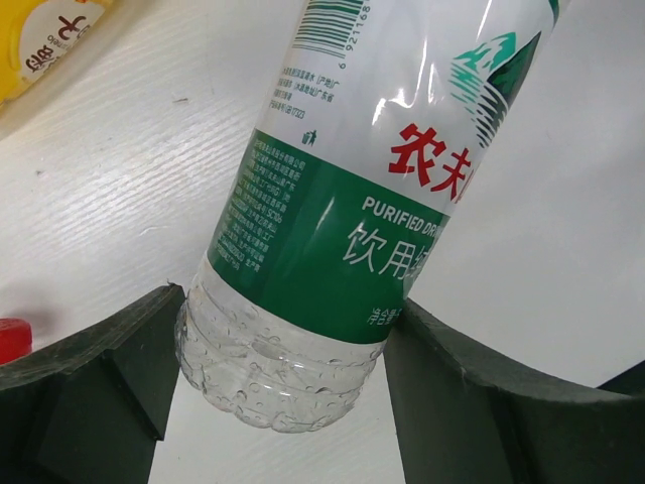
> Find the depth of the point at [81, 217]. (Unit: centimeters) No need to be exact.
24 centimeters
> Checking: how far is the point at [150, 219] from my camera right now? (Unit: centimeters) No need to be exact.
25 centimeters
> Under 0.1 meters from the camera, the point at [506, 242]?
no
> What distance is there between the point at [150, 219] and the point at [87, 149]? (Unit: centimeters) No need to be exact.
5 centimeters
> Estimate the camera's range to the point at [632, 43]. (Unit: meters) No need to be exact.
0.30 meters
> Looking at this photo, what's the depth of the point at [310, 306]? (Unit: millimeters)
103 millimeters
